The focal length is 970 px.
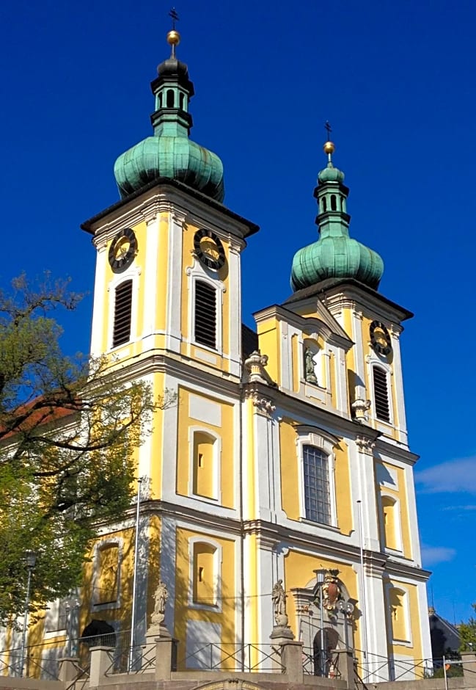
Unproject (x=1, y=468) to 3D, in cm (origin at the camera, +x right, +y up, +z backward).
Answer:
(-524, -274, -2142)

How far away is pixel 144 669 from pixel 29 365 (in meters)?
7.26

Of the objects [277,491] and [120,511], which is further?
[277,491]

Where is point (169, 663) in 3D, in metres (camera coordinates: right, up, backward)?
(-1.45, -6.75, -20.52)

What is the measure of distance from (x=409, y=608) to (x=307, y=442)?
24.5 ft

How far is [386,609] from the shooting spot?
32.0 meters

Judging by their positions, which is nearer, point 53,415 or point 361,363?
point 53,415

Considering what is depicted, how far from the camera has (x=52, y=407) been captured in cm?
2303

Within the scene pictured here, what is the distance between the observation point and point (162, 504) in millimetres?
25641

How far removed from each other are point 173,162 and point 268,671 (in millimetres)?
15946

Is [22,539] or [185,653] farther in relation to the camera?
[185,653]

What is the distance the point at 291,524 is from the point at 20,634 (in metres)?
8.77

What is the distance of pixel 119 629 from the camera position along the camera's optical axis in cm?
2505

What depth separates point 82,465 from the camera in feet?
75.5

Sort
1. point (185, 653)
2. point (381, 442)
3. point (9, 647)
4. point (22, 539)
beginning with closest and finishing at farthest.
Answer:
point (22, 539), point (185, 653), point (9, 647), point (381, 442)

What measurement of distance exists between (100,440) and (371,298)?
16.9 meters

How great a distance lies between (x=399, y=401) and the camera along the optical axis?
123 feet

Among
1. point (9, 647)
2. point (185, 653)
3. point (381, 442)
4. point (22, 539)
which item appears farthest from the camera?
point (381, 442)

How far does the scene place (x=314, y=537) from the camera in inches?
1163

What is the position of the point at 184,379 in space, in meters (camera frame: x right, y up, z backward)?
(-1.55, -1.01, -28.03)

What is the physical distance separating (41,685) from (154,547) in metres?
5.62

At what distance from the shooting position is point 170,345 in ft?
92.5

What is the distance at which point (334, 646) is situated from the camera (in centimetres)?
2891
